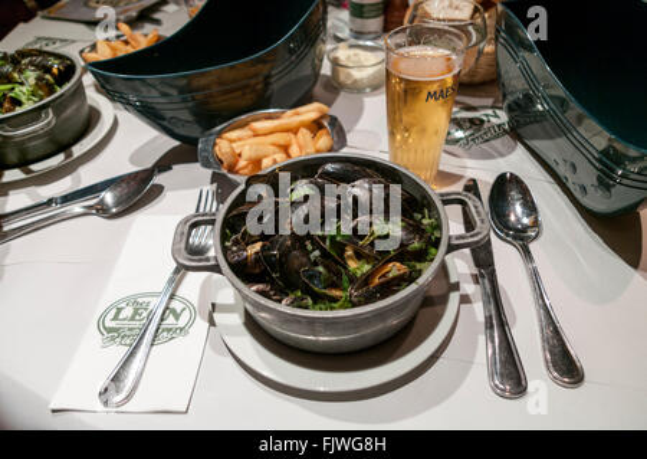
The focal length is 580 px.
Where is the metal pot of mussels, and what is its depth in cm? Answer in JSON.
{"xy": [334, 255], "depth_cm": 40.0}
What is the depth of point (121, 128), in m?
0.665
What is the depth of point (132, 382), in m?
0.401
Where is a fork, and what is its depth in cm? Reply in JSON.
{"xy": [148, 331], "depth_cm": 42.8}
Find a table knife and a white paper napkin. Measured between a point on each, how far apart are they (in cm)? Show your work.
Table knife: pixel (495, 320), depth ≈ 42.0 cm
White paper napkin: pixel (130, 318), depth ≈ 44.6 cm
Difference across the image ≈ 27.4 cm
Depth difference = 44.6 - 42.0 = 2.6 cm
Straight-line distance = √(difference across the image² + depth difference²) = √(27.4² + 2.6²) = 27.5 cm
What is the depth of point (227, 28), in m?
0.666
